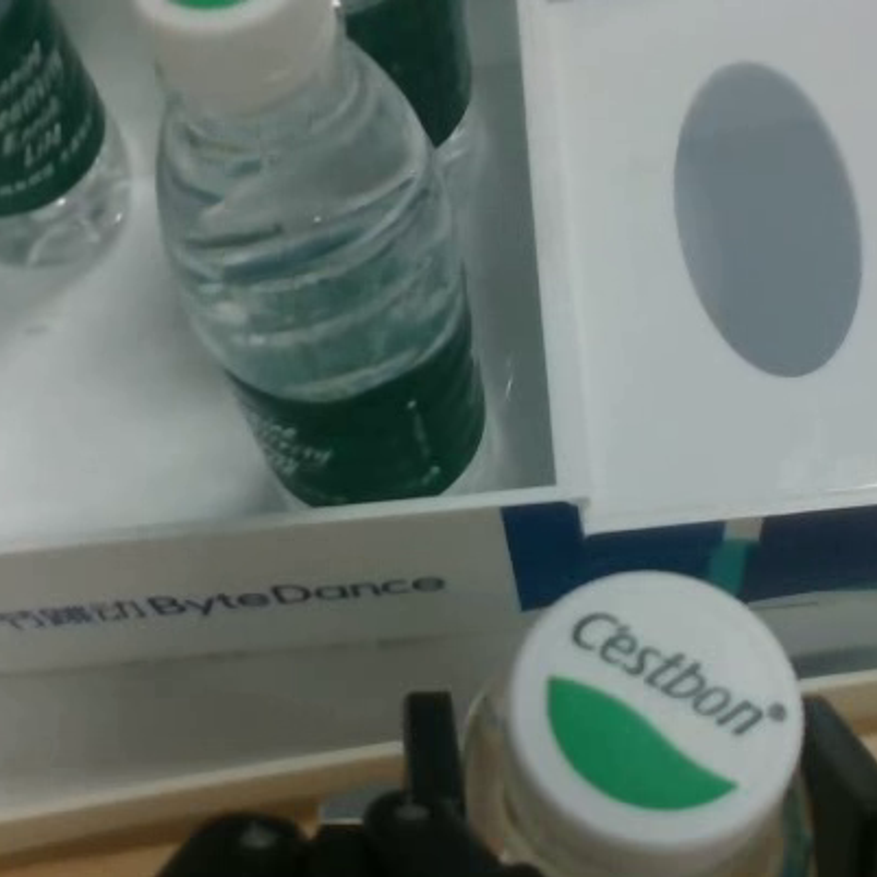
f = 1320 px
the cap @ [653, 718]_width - 3.3 centimetres.
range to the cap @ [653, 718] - 15.0 centimetres.
